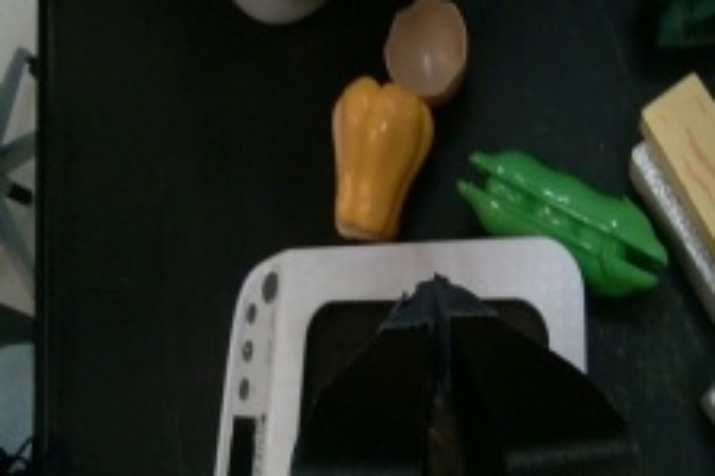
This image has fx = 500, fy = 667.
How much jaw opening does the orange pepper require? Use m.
0.045 m
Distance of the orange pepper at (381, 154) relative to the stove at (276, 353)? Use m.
0.095 m
